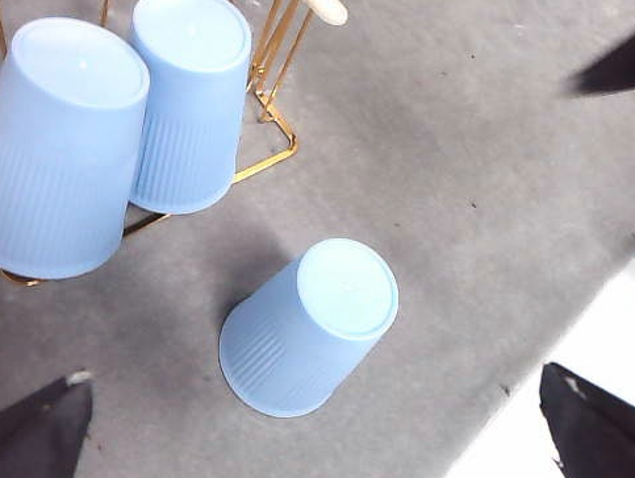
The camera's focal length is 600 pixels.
1. Tell me: the point at (456, 80) or the point at (285, 244), which is nearer the camera?
point at (285, 244)
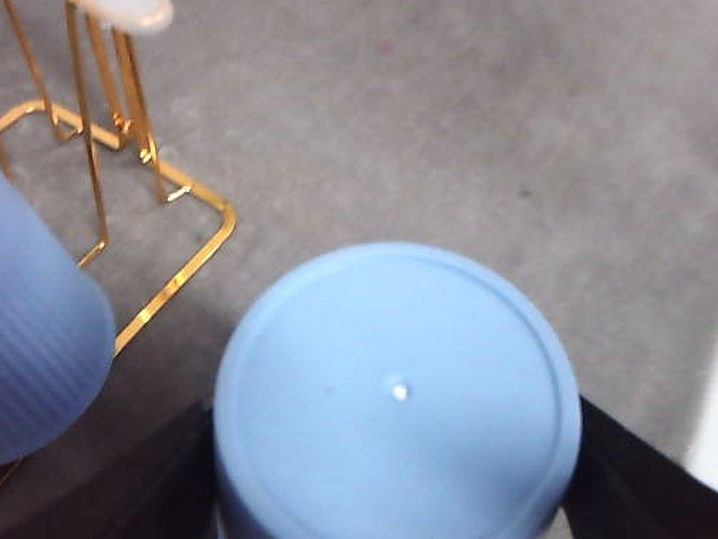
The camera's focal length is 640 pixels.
2. Tell me: the point at (633, 323) or the point at (50, 316), which is nearer the camera?
point at (50, 316)
